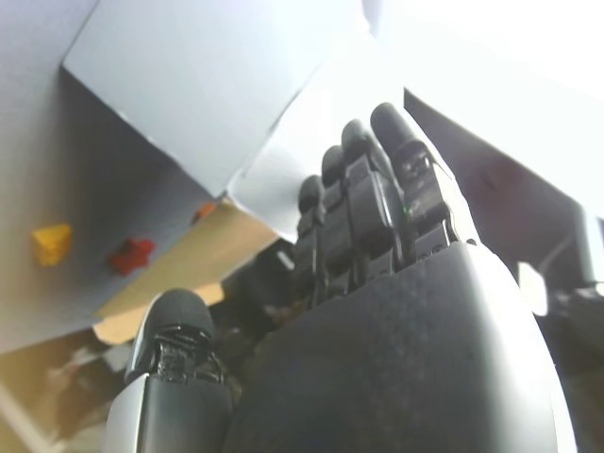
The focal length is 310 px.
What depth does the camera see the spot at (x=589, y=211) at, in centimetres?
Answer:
43.8 centimetres
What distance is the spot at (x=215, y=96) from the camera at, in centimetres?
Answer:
19.4 centimetres
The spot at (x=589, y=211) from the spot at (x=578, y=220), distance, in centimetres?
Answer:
1.8 centimetres
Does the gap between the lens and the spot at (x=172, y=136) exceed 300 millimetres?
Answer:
no
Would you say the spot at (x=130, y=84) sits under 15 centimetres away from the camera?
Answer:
no
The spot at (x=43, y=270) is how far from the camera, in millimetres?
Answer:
337 millimetres
